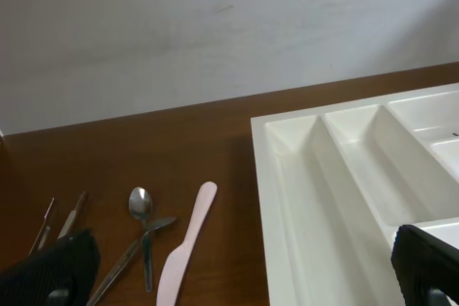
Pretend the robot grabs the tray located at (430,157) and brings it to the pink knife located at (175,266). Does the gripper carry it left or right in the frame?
left
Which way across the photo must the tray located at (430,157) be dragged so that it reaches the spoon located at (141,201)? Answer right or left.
left
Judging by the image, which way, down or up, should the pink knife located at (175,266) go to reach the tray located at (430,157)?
up
